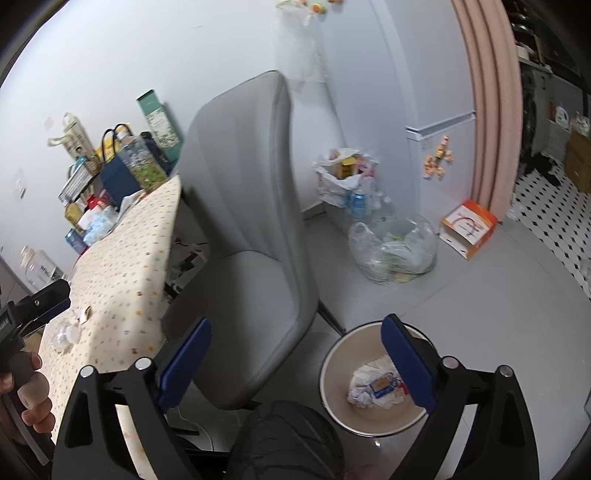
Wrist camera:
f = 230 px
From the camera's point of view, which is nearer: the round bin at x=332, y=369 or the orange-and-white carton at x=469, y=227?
the round bin
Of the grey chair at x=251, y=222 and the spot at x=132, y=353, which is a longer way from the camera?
the grey chair at x=251, y=222
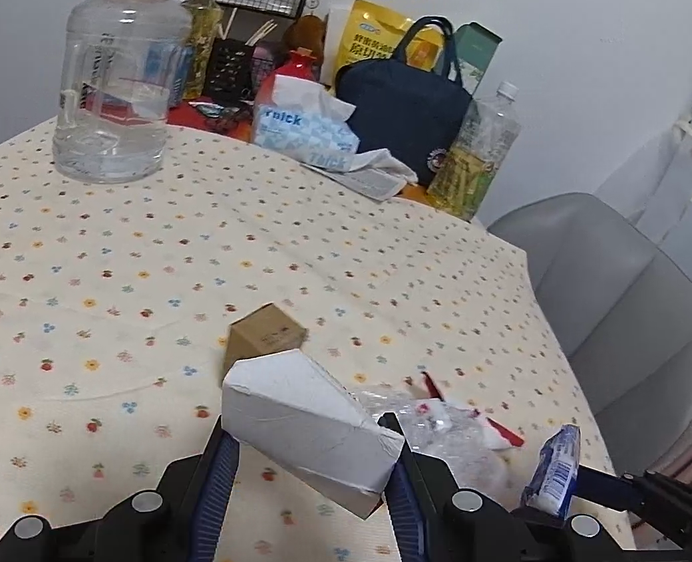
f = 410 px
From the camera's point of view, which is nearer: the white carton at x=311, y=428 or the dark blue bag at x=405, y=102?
the white carton
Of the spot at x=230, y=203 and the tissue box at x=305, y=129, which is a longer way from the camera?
the tissue box at x=305, y=129
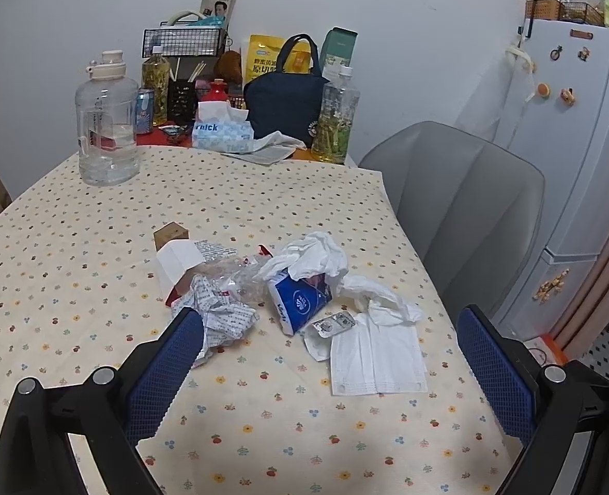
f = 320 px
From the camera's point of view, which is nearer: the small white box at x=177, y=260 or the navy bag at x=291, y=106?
the small white box
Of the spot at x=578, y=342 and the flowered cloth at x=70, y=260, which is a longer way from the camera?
the spot at x=578, y=342
